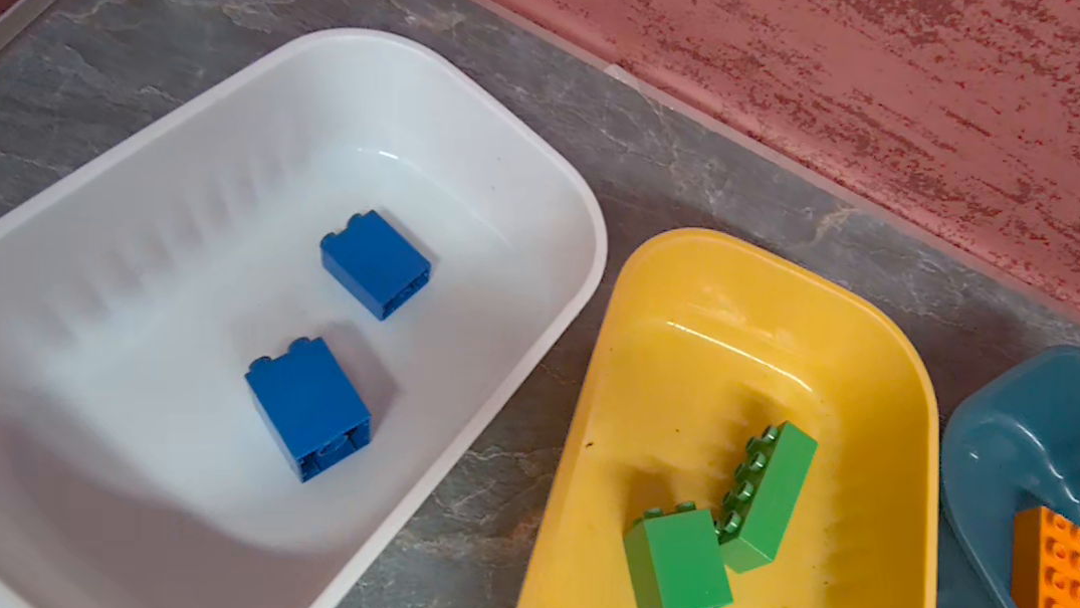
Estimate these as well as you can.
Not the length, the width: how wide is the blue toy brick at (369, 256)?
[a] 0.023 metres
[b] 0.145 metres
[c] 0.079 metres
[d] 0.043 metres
[d]
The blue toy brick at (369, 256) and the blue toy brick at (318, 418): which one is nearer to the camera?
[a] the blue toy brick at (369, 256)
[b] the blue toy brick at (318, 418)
[b]
